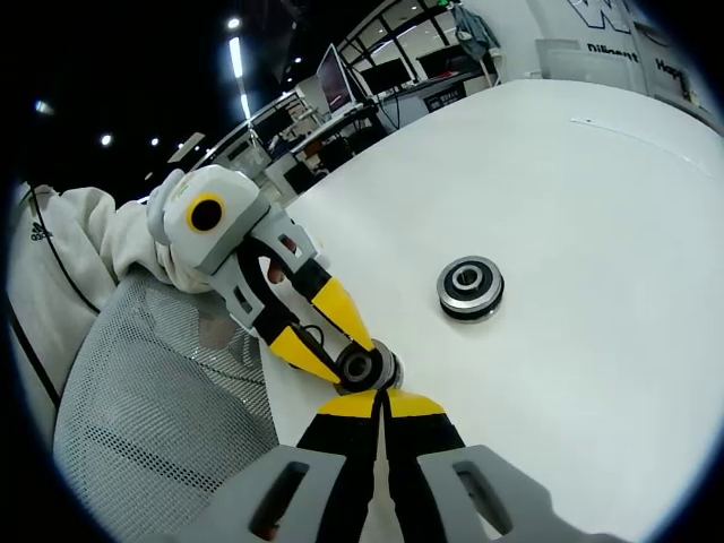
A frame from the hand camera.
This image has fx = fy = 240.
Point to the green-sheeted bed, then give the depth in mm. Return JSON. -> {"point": null, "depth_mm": null}
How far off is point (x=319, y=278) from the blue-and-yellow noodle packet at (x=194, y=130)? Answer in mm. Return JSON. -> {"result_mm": null}
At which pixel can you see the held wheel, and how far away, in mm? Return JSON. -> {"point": [364, 367], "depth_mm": 134}
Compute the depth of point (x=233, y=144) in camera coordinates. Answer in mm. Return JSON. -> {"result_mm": 4277}
